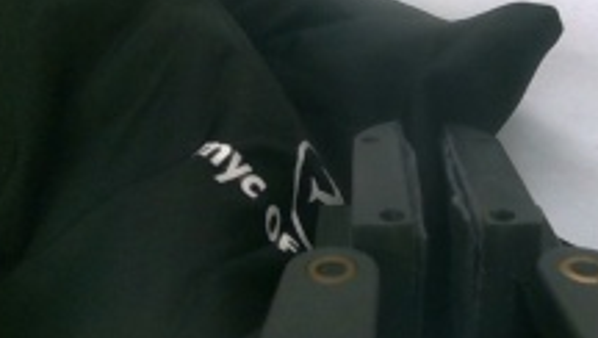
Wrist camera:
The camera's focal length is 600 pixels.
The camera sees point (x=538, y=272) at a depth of 0.066 meters.
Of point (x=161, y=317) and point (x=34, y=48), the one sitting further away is point (x=34, y=48).
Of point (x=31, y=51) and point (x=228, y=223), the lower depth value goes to point (x=228, y=223).
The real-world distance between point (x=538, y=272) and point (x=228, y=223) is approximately 0.055 meters.
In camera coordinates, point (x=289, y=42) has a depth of 0.145 meters.
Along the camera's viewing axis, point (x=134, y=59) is 0.133 meters out.
